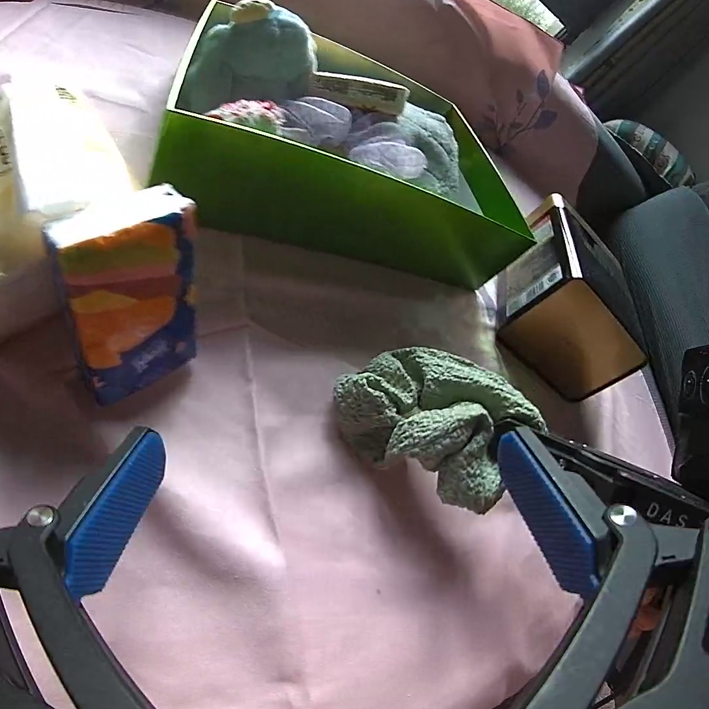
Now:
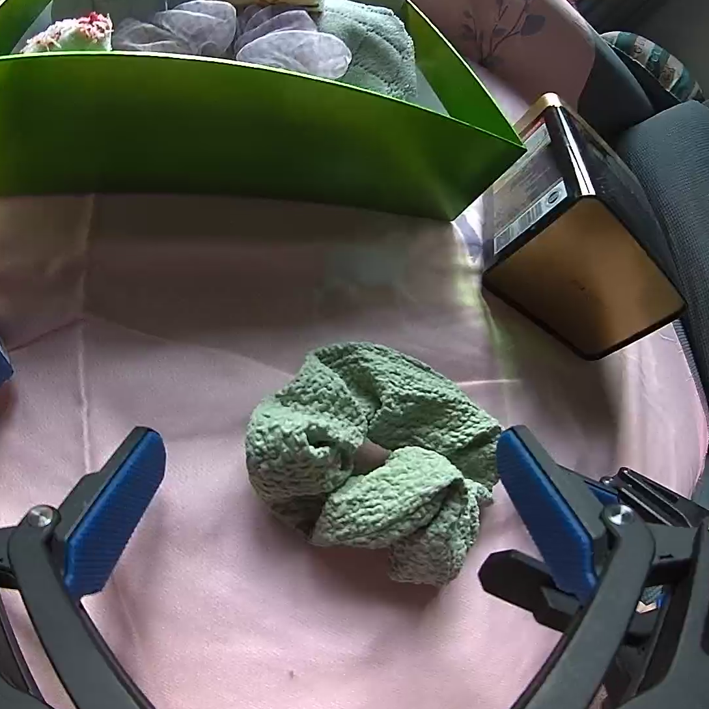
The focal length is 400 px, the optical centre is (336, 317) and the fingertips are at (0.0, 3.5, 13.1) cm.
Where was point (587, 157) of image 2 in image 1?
[579, 248]
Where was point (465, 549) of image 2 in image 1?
[494, 474]
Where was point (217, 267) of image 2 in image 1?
[331, 304]
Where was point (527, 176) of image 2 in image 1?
[533, 260]
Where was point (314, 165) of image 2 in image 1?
[395, 241]
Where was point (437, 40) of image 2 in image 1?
[474, 144]
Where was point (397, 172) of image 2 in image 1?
[442, 252]
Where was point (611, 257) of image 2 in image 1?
[592, 324]
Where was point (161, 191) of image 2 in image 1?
[289, 243]
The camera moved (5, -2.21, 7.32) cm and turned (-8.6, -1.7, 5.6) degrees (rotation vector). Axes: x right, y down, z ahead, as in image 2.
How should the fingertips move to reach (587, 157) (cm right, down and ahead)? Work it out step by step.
Same point in image 1: (579, 248)
Lens distortion: too large to triangulate
Depth by eye ≈ 18.2 cm
Right of the camera ≈ 14.4 cm
Down from the camera ≈ -9.2 cm
Offset = (right, down, depth) − fingertips = (14.4, -9.2, 18.2) − (0.0, 3.5, 13.1) = (14.4, -12.7, 5.1) cm
Between the fingers? no
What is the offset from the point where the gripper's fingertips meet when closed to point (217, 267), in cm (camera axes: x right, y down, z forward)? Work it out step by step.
Same point in image 1: (331, 304)
Lens distortion: small
Corrected for the turn = (331, 304) rotated by (8.6, 1.7, -5.6) degrees = (339, 243)
Shift in x = 339 − 217 = 122 px
Pixels from centre = 339 − 336 = 3 px
Depth = (focal length × move right − pixels from centre × move ahead) ÷ shift = (400 × 5 − 3 × 7.32) ÷ 122 = (2000 − 21.96) ÷ 122 = 1978.04 ÷ 122 = 16.2 cm
Right of the camera ≈ -5.0 cm
Down from the camera ≈ -2.1 cm
Offset = (right, down, depth) − fingertips = (-5.0, -2.1, 16.2) − (0.0, 3.5, 13.1) = (-5.0, -5.6, 3.1) cm
Between the fingers? no
